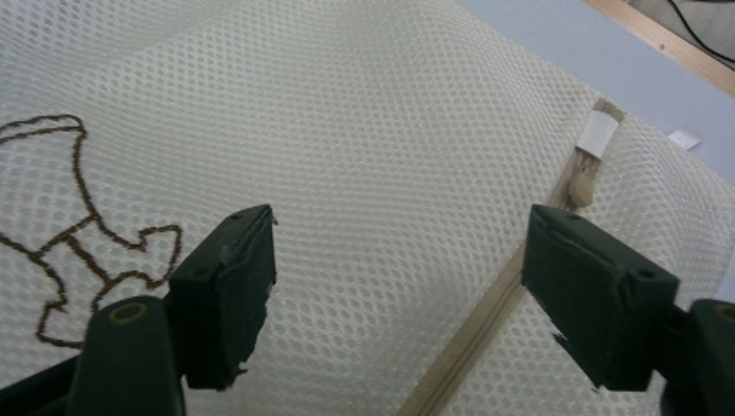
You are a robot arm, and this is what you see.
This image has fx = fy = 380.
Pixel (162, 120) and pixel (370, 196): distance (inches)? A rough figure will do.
3in
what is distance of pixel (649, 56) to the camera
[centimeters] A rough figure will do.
21cm
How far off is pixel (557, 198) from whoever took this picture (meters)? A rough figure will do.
0.16m
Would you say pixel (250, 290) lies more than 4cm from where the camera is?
Yes
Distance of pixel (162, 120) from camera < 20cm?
Yes
